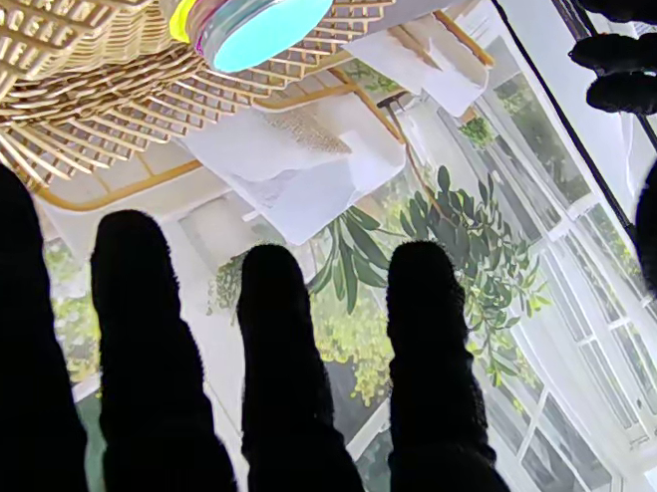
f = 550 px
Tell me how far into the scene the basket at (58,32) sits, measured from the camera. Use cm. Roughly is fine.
21cm
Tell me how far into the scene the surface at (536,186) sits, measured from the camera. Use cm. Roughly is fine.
118cm
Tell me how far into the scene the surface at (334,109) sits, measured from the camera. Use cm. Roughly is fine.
79cm
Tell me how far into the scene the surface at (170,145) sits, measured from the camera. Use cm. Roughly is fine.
60cm
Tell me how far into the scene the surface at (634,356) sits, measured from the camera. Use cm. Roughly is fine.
124cm
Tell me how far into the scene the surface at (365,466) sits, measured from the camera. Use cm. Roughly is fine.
64cm
